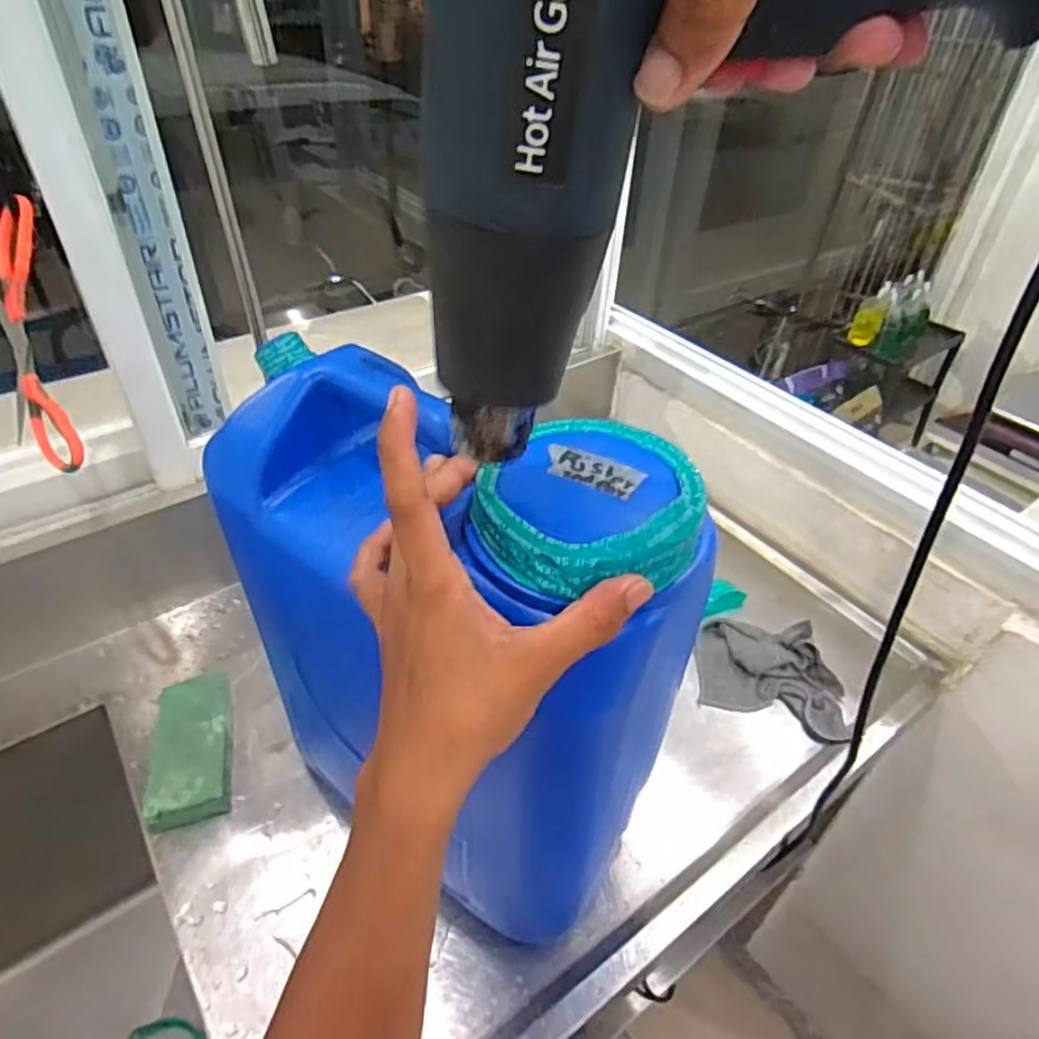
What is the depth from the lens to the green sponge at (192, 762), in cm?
66.3
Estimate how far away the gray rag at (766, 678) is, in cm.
76.1
